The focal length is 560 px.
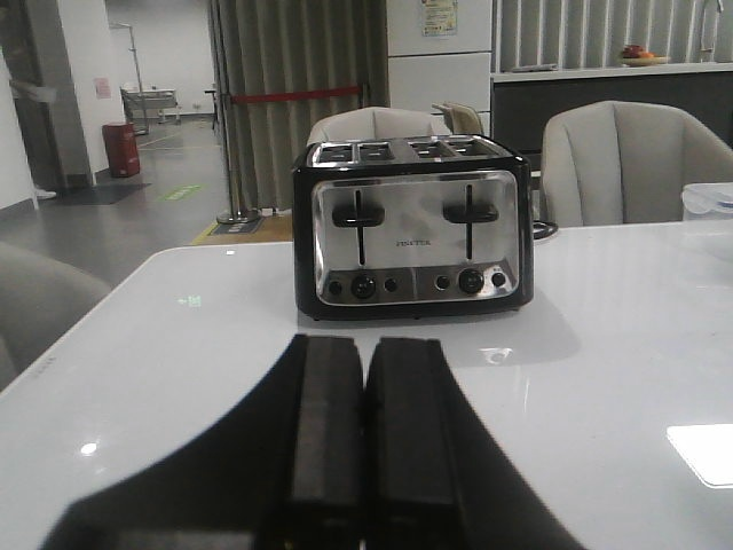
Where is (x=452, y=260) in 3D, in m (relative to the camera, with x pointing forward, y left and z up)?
(0.605, -0.092, -0.012)

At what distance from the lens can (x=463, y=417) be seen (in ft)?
0.293

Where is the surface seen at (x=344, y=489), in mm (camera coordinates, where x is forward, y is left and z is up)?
(74, 3, -32)

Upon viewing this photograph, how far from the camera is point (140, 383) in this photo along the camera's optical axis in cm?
53.5

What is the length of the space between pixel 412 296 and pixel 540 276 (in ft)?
0.758

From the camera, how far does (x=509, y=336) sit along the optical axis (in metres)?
0.586

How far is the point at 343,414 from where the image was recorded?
9.1 cm

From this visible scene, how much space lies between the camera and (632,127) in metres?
1.403

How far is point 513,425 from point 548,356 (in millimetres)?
121

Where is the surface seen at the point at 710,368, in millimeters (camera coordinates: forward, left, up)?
(505, -306, -106)

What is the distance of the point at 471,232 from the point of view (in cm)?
59.5

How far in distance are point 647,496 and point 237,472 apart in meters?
0.375

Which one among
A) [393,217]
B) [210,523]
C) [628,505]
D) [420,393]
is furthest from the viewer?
[393,217]

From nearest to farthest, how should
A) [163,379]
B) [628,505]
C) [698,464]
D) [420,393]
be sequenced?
[420,393]
[628,505]
[698,464]
[163,379]

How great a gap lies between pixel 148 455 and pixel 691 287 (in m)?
0.624

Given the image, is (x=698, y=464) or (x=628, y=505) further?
(x=698, y=464)

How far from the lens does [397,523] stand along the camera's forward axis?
7.0 cm

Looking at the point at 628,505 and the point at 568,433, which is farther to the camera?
the point at 568,433

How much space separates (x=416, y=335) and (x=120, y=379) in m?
0.297

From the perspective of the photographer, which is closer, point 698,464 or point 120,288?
point 698,464

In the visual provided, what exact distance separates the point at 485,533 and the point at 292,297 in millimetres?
664

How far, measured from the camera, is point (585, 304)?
655mm

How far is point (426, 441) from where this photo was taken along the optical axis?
0.082 m
